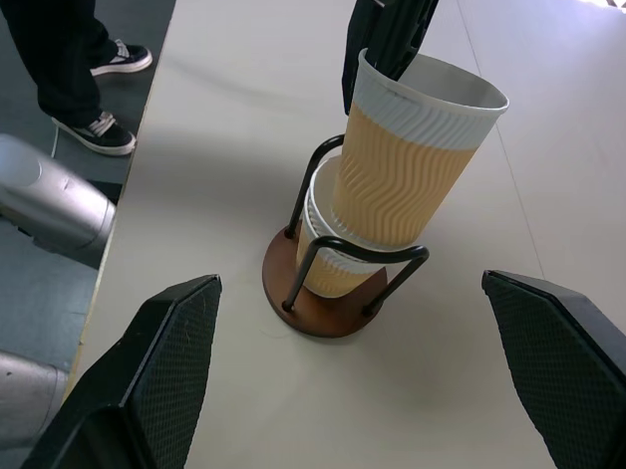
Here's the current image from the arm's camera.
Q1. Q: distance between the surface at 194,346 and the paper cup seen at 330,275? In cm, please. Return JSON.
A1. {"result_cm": 17.8}

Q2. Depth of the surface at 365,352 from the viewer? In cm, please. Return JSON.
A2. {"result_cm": 30.5}

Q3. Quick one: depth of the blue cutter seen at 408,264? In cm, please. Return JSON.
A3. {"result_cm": null}

